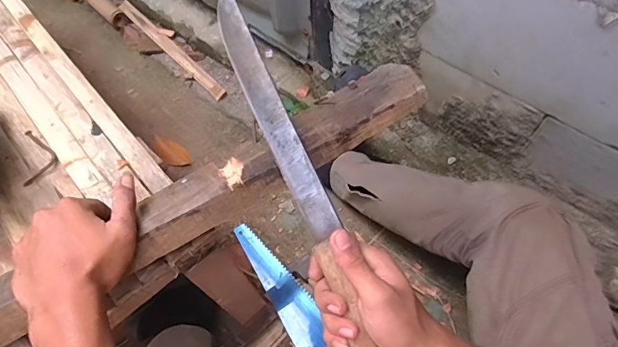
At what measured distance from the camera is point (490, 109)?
771 mm

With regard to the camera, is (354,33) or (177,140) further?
(177,140)

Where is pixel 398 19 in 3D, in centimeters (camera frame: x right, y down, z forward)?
(15.6, -26.7, 75.6)

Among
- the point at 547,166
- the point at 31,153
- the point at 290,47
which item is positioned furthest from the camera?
the point at 290,47

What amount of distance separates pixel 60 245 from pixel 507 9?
0.637m

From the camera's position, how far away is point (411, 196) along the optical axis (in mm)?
702

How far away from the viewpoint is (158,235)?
0.384m

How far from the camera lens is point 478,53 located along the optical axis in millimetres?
709

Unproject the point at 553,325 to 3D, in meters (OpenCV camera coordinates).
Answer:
(0.280, 0.174, 0.474)

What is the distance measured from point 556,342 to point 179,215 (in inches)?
17.17

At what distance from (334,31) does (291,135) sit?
582mm

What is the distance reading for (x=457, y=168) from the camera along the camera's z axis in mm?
884

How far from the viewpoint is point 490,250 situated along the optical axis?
577 millimetres

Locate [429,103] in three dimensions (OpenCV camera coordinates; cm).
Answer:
(24.3, -13.8, 85.9)

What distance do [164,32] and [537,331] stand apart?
115.0 cm

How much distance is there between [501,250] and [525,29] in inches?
12.62

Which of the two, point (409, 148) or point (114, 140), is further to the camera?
point (409, 148)

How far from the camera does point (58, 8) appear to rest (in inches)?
50.16

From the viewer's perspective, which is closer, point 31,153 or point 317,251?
point 317,251

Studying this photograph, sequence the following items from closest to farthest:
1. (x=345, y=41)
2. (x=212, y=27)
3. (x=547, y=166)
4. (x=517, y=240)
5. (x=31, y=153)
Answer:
(x=31, y=153) < (x=517, y=240) < (x=547, y=166) < (x=345, y=41) < (x=212, y=27)

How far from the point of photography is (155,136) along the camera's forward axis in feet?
3.411

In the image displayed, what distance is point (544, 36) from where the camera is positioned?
61.2 cm

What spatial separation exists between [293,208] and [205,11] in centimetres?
60.5
